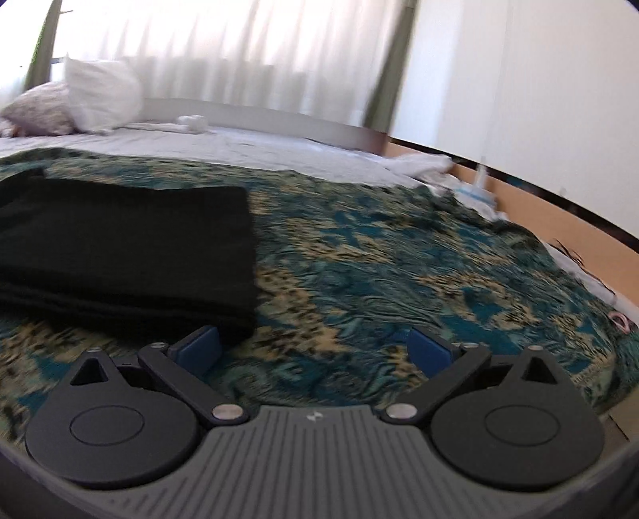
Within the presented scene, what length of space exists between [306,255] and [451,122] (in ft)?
3.766

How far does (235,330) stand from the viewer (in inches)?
5.97

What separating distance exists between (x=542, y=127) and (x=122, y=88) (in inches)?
63.35

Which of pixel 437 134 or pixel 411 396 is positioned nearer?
pixel 411 396

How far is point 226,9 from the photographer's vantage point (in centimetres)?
119.8

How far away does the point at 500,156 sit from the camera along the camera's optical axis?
2.818 feet

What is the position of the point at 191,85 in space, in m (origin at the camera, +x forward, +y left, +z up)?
(1.363, 0.684, 0.935)

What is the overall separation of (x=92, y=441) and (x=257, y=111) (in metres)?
1.731

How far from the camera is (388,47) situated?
4.844ft

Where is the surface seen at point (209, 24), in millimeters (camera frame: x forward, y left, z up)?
(1222, 588, 1275)

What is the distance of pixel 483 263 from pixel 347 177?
17.89 inches

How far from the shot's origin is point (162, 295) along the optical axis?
13.7 cm

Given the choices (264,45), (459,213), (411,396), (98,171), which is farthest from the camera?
(264,45)

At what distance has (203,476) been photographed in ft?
0.122

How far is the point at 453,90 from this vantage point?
106.7cm

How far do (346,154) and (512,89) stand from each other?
0.747 m

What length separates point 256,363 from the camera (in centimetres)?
14.9

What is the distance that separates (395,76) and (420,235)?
60.34 inches

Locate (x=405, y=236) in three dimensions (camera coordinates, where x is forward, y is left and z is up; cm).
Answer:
(38.7, -11.9, 2.4)

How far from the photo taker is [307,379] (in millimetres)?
146

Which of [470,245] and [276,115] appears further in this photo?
[276,115]

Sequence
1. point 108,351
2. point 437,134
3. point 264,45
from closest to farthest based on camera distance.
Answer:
1. point 108,351
2. point 437,134
3. point 264,45

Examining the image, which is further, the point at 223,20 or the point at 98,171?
the point at 223,20
